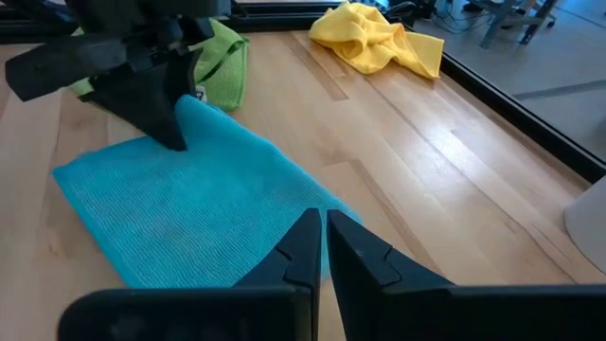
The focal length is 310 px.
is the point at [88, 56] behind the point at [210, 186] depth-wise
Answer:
nope
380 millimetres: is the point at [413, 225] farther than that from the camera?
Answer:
nope
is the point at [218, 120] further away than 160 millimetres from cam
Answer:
yep
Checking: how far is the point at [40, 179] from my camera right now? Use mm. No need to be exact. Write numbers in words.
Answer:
two hundred forty-one millimetres
